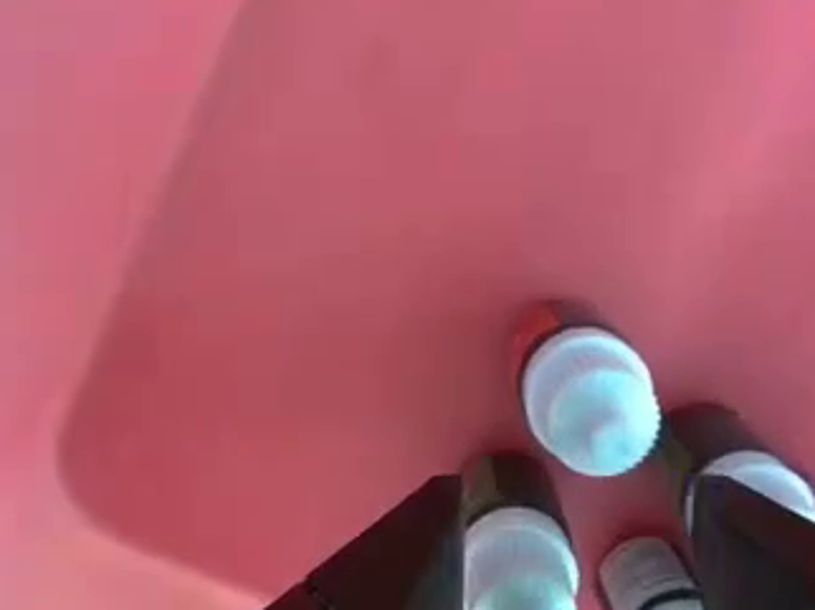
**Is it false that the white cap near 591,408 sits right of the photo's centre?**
no

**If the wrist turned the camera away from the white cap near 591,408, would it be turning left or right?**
left

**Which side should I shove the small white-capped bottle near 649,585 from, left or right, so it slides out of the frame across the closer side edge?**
left

